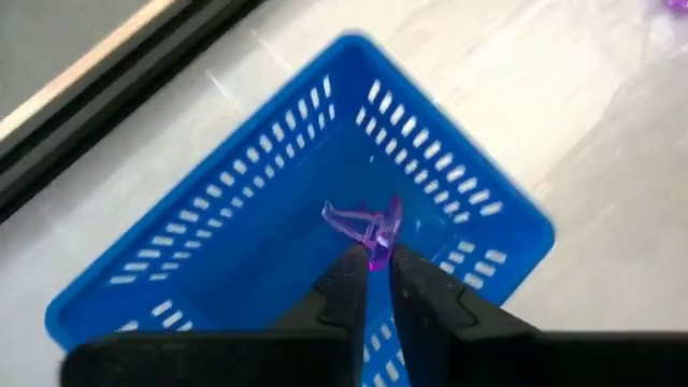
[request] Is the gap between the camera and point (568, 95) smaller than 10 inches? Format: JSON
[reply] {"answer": true}
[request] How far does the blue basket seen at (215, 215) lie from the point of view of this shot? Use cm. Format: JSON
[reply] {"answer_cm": 15.7}
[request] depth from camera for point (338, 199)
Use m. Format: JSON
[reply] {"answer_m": 0.181}
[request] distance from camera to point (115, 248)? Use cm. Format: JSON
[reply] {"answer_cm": 12.0}
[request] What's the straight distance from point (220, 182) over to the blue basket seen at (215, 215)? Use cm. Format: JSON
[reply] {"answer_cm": 2.5}
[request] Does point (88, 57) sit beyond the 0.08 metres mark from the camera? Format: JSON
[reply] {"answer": true}
